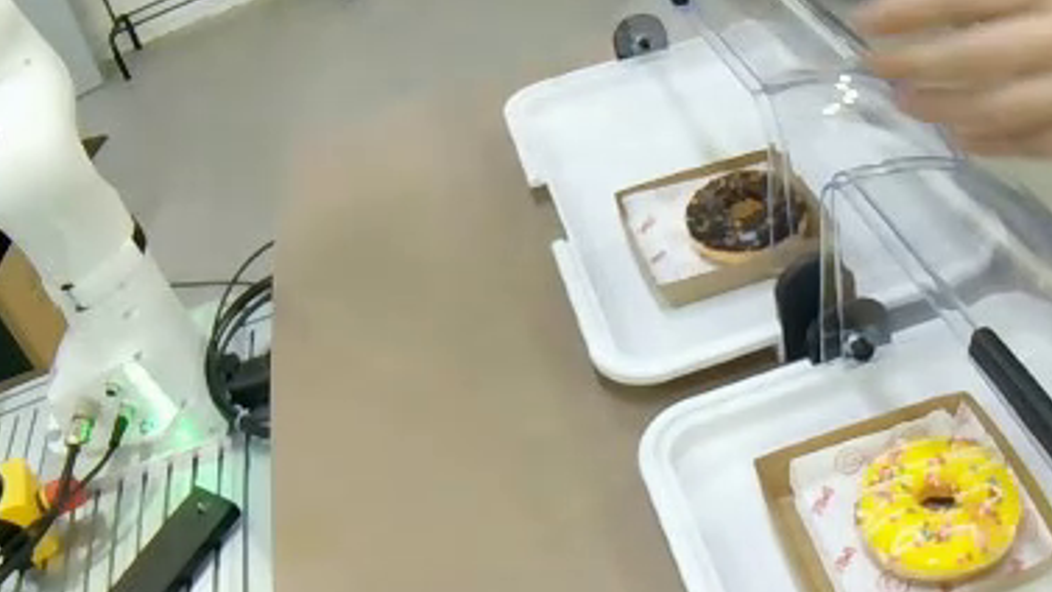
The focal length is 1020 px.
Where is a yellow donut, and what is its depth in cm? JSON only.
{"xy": [938, 515], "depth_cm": 54.2}
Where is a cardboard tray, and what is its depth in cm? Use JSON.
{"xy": [701, 283], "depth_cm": 72.5}
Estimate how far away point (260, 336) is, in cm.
102.4
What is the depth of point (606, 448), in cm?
66.5
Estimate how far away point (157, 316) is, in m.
0.923
